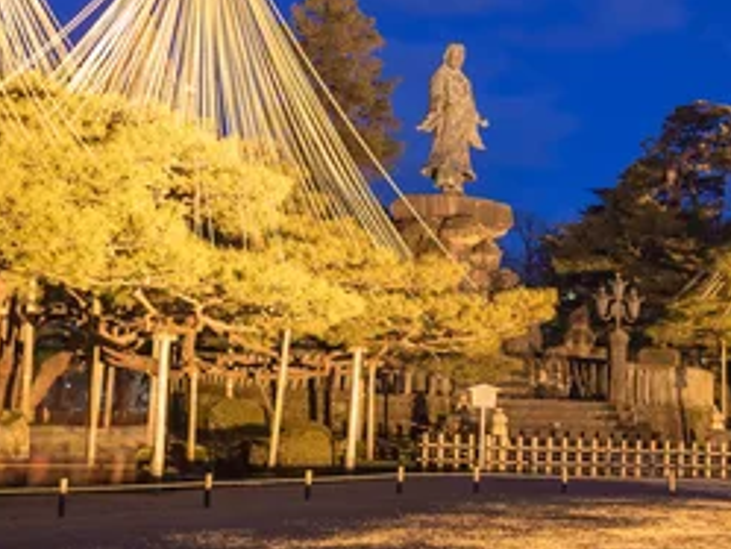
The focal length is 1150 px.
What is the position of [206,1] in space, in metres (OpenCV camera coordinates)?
(-2.55, -4.39, 18.16)

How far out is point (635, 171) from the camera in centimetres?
5021

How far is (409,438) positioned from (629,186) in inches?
906

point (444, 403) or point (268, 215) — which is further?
point (444, 403)

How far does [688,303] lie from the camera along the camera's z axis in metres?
34.8

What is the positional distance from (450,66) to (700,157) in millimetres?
12349

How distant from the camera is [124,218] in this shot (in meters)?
18.1

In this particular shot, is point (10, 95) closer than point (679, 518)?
No

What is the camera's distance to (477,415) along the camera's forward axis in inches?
1242

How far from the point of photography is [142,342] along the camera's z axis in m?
27.8

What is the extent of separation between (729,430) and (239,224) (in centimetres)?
1831

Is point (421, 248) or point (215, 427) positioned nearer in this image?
point (215, 427)

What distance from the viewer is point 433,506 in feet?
59.2

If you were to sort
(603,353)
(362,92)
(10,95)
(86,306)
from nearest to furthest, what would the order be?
(10,95)
(86,306)
(603,353)
(362,92)

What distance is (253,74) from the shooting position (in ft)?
62.1

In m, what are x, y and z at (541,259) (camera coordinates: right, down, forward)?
(11.32, -1.04, 75.29)

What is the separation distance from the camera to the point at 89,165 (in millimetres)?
17480

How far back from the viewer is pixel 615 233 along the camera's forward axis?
4894cm

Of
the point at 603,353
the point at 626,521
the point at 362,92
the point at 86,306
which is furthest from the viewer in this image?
the point at 362,92

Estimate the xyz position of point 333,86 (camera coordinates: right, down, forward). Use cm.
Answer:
(-167, -970, 5888)

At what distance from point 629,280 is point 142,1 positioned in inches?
1323

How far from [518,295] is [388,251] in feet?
13.1

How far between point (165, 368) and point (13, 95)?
6000 millimetres
